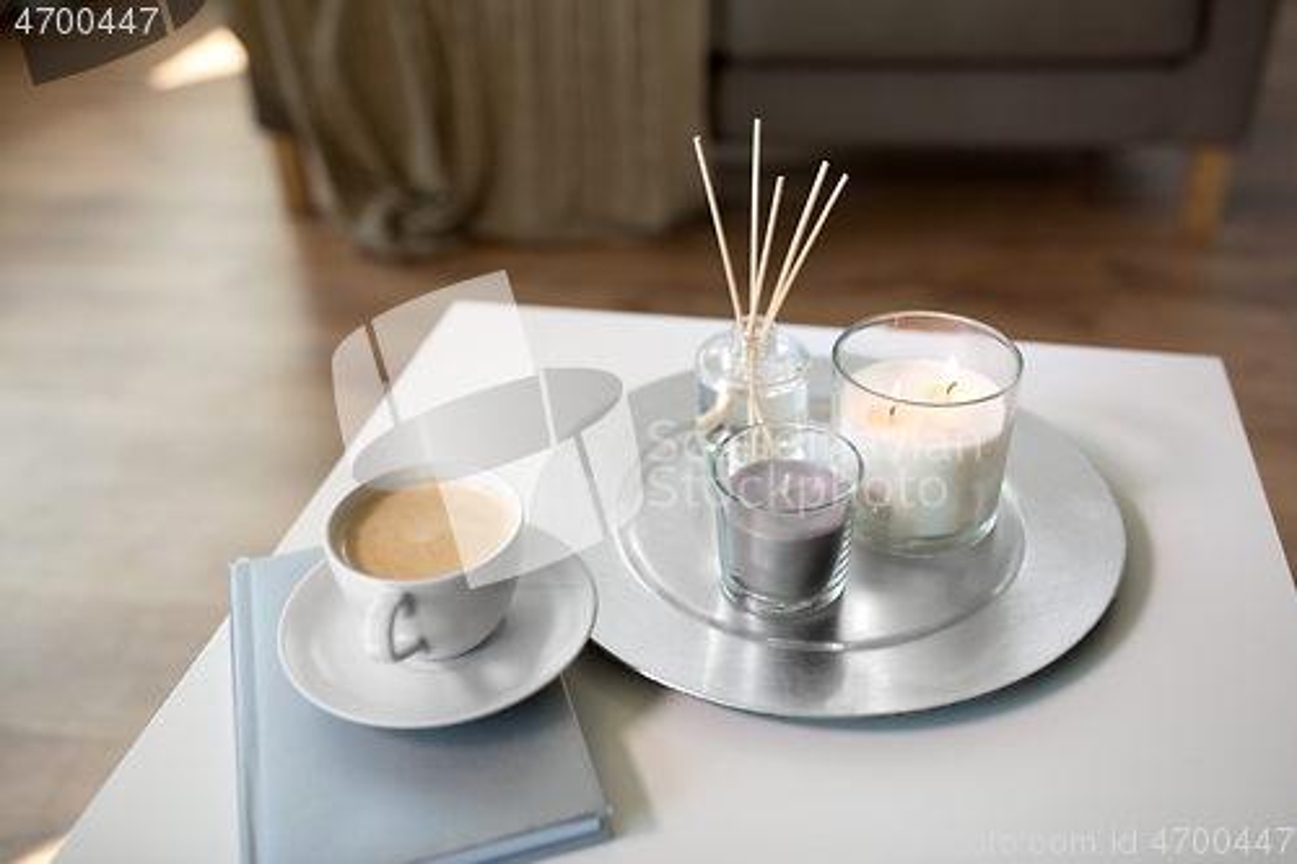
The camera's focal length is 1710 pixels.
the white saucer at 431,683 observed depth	80.1 cm
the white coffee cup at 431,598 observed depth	78.0 cm
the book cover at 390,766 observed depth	78.2 cm
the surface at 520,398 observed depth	107.1 cm
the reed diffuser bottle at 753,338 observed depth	94.7 cm
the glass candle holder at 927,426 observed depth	88.7 cm
